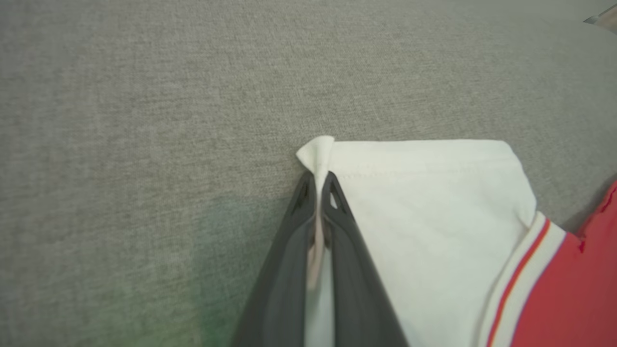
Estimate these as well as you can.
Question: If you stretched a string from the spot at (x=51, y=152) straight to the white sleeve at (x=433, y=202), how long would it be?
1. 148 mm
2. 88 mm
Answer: 1

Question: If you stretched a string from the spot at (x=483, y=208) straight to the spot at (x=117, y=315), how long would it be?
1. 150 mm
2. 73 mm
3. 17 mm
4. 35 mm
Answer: 1

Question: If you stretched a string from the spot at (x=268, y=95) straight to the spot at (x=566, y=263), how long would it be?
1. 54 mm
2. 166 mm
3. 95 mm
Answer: 2

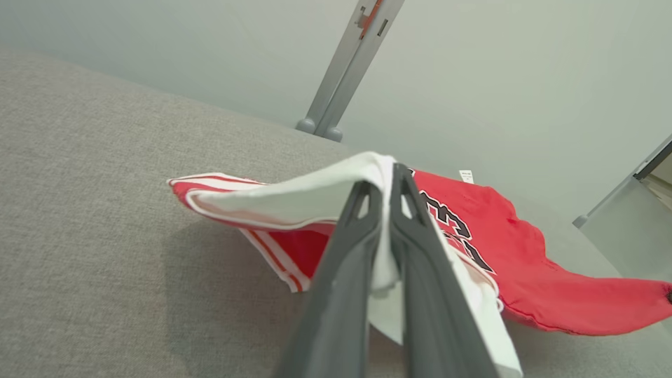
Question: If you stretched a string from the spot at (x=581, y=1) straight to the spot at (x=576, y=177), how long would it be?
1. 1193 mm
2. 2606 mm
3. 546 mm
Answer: 3

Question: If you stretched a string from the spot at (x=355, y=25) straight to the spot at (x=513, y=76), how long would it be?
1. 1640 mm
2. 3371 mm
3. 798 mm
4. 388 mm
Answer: 4

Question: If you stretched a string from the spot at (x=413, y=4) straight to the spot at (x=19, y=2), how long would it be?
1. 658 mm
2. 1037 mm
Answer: 1

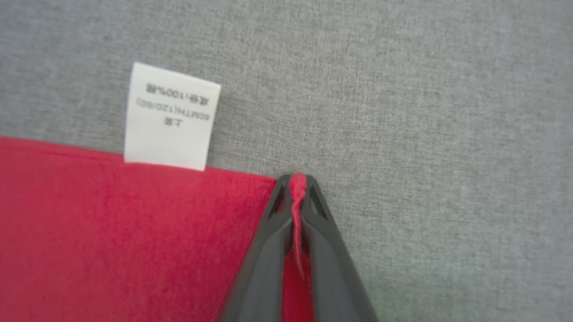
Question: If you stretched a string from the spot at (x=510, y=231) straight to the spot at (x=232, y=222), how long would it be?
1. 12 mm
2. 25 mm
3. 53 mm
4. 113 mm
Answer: 4

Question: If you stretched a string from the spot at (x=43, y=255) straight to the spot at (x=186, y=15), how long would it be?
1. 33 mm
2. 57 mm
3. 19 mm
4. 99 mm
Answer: 4

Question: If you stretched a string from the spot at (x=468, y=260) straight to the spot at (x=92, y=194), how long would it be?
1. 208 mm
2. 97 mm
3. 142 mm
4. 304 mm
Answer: 3

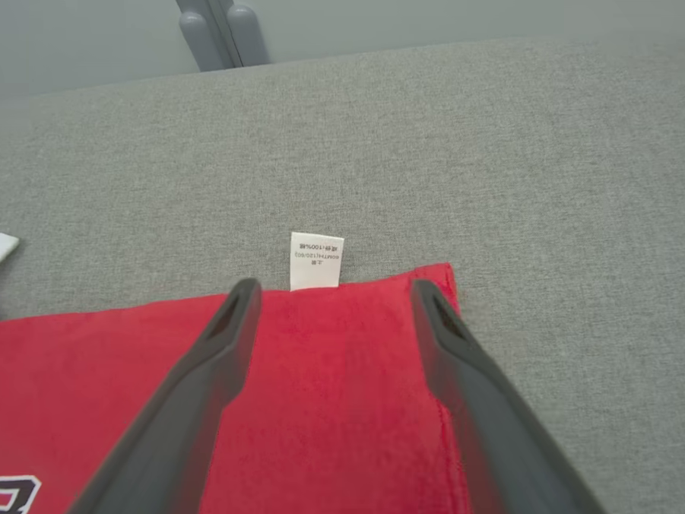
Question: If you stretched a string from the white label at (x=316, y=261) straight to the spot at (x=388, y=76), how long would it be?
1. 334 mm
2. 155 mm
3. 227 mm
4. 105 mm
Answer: 2

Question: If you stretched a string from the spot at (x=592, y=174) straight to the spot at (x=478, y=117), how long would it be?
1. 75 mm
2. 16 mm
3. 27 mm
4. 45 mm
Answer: 1

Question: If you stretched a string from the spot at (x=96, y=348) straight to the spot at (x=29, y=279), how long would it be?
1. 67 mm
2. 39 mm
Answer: 1

